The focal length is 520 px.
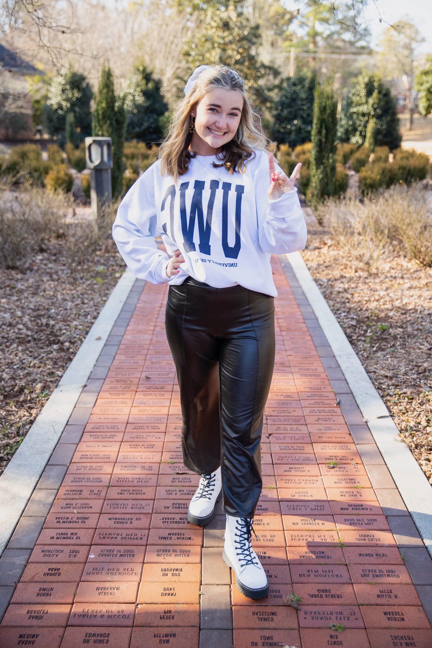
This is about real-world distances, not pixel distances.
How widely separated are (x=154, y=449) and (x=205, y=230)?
1.55 meters

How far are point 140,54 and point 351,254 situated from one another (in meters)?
15.8

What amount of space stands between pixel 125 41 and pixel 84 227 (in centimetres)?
1667

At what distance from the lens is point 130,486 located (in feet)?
8.87

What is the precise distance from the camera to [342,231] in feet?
23.1

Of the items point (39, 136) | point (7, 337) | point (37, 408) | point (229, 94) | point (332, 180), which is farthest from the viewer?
point (39, 136)

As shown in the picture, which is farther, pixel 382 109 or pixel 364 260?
pixel 382 109

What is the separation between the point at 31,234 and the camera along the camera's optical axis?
21.8 feet

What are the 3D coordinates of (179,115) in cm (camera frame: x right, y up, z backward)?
(-14, 82, -205)

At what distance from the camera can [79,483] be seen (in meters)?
2.72

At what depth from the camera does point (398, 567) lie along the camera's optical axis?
2205 mm

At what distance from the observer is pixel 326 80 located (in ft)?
28.5

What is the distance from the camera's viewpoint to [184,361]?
212 cm

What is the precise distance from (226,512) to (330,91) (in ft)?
27.4

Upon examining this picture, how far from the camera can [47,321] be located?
194 inches

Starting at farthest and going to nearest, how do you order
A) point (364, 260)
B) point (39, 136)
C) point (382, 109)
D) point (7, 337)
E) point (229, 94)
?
point (39, 136) > point (382, 109) > point (364, 260) > point (7, 337) > point (229, 94)

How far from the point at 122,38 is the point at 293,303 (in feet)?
61.9

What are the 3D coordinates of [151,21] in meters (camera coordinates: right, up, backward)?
(-2.46, 11.57, -19.84)

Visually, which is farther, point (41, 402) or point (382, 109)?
point (382, 109)

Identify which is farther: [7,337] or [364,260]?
[364,260]

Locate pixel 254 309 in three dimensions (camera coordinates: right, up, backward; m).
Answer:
(0.14, 0.06, -1.97)

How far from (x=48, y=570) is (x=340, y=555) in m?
1.25

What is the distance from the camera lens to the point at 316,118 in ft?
29.1
